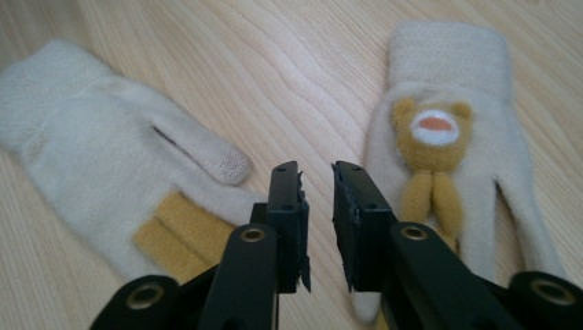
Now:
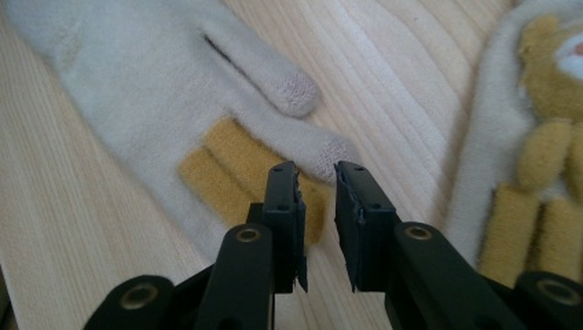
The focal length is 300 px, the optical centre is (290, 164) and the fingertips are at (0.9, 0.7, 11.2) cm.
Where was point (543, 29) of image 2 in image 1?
[405, 107]
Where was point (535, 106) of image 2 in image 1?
[406, 162]
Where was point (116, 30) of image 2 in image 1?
[78, 129]
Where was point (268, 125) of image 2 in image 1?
[209, 194]
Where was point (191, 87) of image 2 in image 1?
[143, 169]
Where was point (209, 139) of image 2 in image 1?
[159, 210]
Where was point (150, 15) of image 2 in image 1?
[108, 116]
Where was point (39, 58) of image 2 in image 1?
[5, 153]
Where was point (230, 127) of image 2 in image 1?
[177, 199]
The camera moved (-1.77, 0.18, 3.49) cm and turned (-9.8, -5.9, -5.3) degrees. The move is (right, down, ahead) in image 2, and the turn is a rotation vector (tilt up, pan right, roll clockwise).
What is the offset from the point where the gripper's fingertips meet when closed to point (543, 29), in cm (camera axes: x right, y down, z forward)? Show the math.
In image 1: (405, 107)
Lens distortion: small
With the camera's turn undone = (405, 107) rotated by (9.8, 5.9, 5.3) degrees = (456, 61)
Shift in x = 456 - 543 = -87 px
Pixels from centre = 456 - 290 = 166 px
Depth = (focal length · move right - pixels from centre · move ahead) / shift = (300 · (-1.77) - 166 · 3.49) / (-87) = (-531 - 579.34) / (-87) = -1110.34 / (-87) = 12.8 cm
Right of the camera = (x - centre x) · depth / focal length = (543 - 290) · 12.8 / 300 = 10.8 cm
Down from the camera = (y - centre y) · depth / focal length = (29 - 164) · 12.8 / 300 = -5.8 cm
From the fingertips = (right, down, depth) - fingertips = (10.8, -5.8, 12.8) - (0.9, 0.7, 11.2) = (9.9, -6.5, 1.6) cm
Is that point where the fingertips would close? no
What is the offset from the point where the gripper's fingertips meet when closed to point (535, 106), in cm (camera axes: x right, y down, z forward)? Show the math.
In image 1: (406, 162)
Lens distortion: small
With the camera's turn undone = (406, 162) rotated by (9.8, 5.9, 5.3) degrees = (447, 122)
Shift in x = 447 - 535 = -88 px
Pixels from centre = 447 - 290 = 157 px
Depth = (focal length · move right - pixels from centre · move ahead) / shift = (300 · (-1.77) - 157 · 3.49) / (-88) = (-531 - 547.93) / (-88) = -1078.93 / (-88) = 12.3 cm
Right of the camera = (x - centre x) · depth / focal length = (535 - 290) · 12.3 / 300 = 10.0 cm
Down from the camera = (y - centre y) · depth / focal length = (106 - 164) · 12.3 / 300 = -2.4 cm
From the fingertips = (right, down, depth) - fingertips = (10.0, -2.4, 12.3) - (0.9, 0.7, 11.2) = (9.1, -3.1, 1.1) cm
Is that point where the fingertips would close? no
